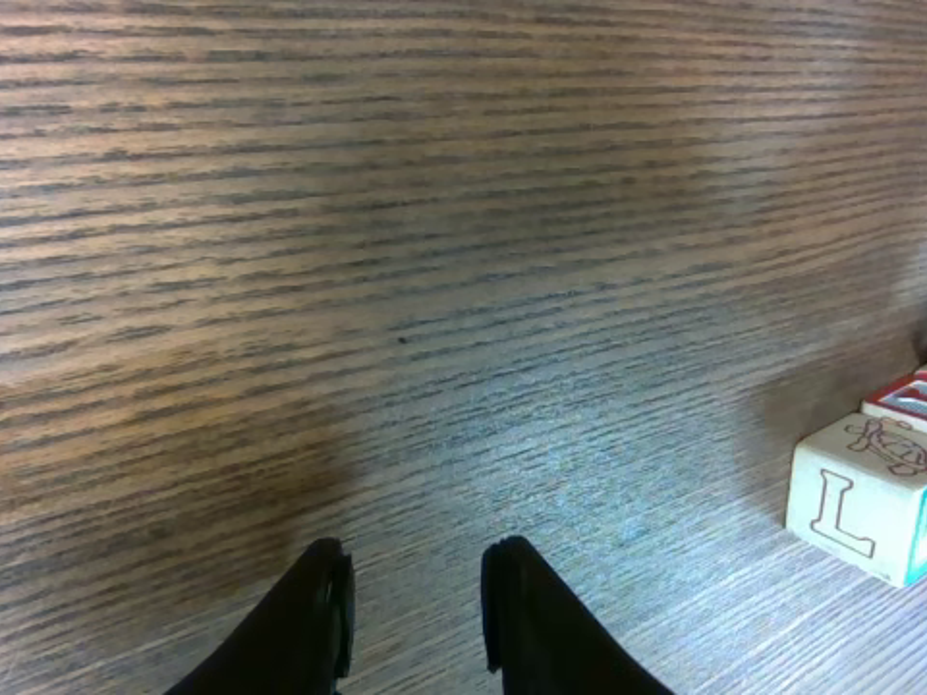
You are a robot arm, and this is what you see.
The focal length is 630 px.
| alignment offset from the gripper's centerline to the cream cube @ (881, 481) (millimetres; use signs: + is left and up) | (-113, -24) |
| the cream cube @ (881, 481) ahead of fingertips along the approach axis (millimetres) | 52 |
